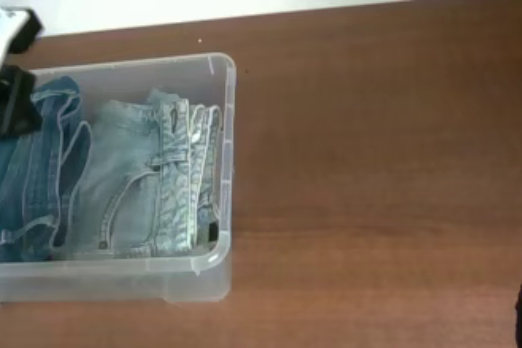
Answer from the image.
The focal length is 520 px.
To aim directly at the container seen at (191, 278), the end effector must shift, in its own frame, down.
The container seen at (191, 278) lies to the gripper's left.
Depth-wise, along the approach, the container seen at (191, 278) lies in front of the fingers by 32.4 centimetres.
